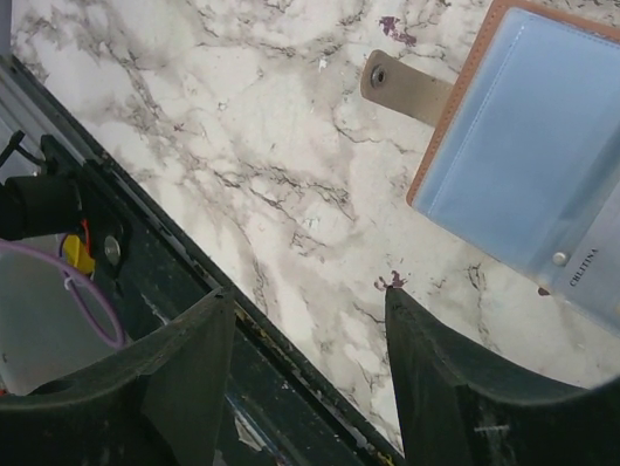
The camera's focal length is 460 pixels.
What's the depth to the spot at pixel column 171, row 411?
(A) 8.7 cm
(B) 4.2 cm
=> A
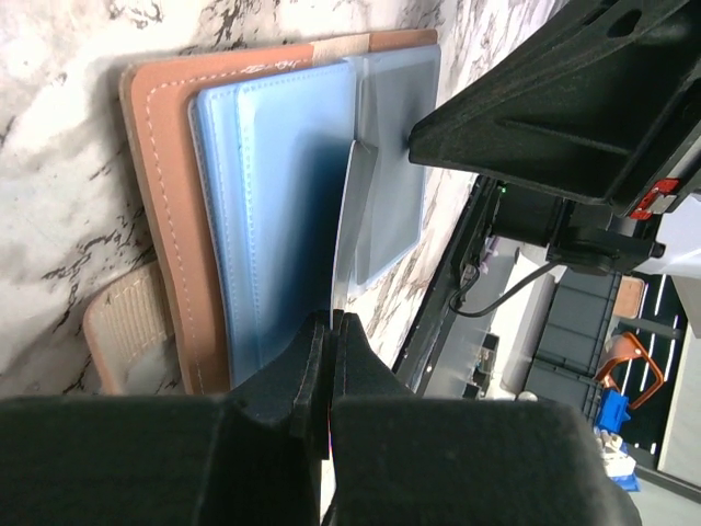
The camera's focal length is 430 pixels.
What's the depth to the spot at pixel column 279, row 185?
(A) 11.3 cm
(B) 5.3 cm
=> A
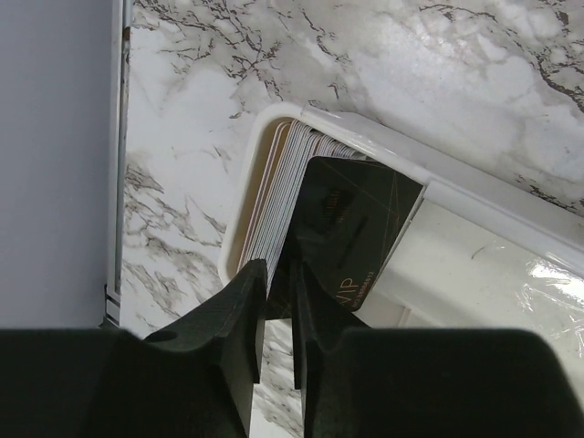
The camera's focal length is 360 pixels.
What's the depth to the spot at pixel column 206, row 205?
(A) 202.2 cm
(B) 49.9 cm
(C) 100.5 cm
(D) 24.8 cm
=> D
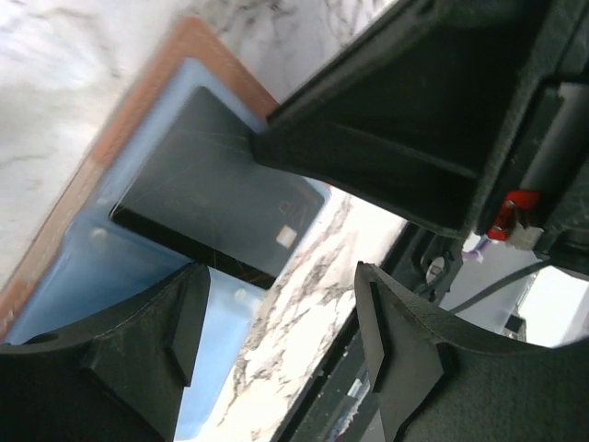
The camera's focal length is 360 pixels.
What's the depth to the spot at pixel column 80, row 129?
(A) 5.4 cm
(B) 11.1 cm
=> B
